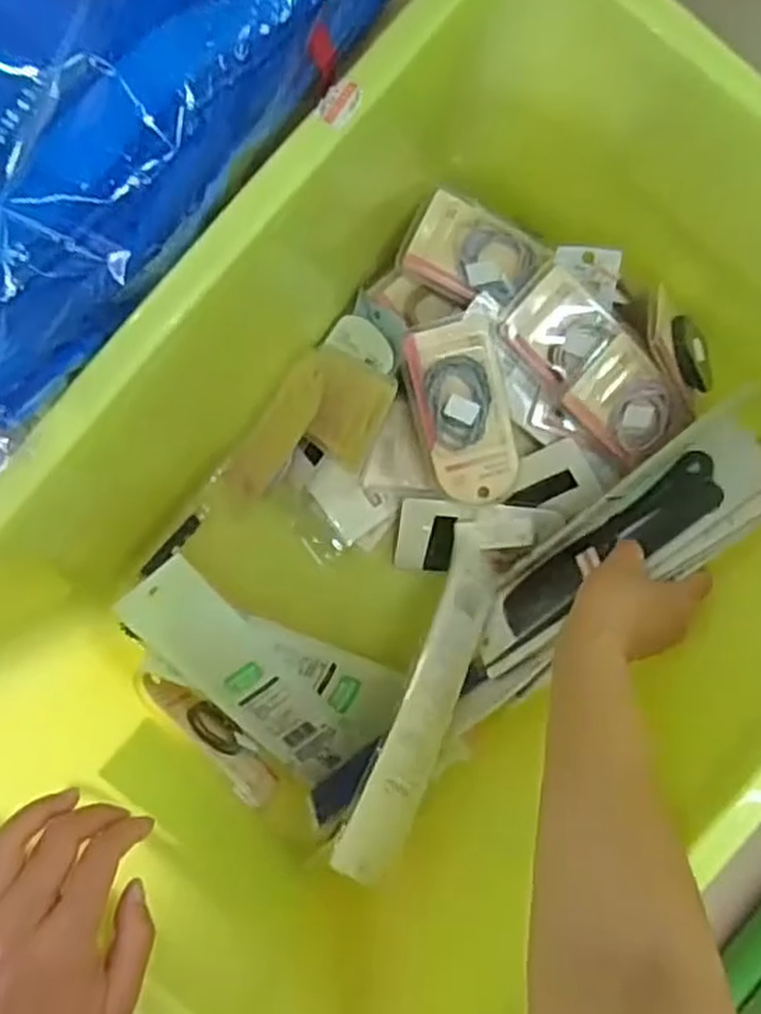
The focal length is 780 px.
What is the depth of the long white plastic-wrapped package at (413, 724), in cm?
58.1
